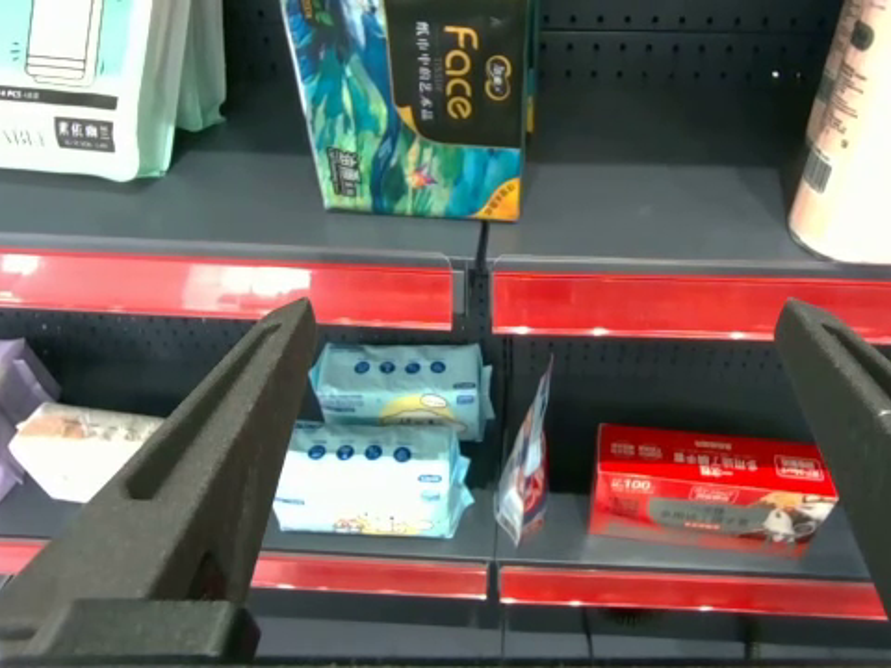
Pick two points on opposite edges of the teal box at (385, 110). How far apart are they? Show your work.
Actual span ≈ 13.9 cm
Edge pixels: (305, 110), (531, 110)
Span in pixels = 531 − 305 = 226 px
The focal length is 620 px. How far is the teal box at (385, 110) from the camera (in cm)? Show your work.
Distance from the camera = focal length × actual span ÷ span in pixels = 620 × 13.9 ÷ 226 = 38.1 cm
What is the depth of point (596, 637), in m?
0.873
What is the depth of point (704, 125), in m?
0.540
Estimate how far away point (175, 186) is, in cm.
45.5
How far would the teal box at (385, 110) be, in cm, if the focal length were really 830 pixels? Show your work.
Distance from the camera = focal length × actual span ÷ span in pixels = 830 × 13.9 ÷ 226 = 51.0 cm
